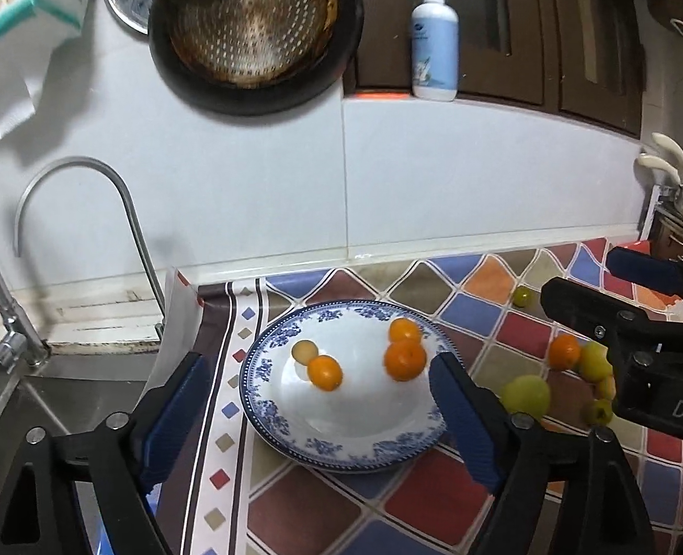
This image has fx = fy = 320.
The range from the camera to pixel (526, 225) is 45.1 centimetres.
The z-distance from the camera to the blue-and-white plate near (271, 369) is 30.8 centimetres.
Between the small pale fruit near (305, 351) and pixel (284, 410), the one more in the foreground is pixel (284, 410).
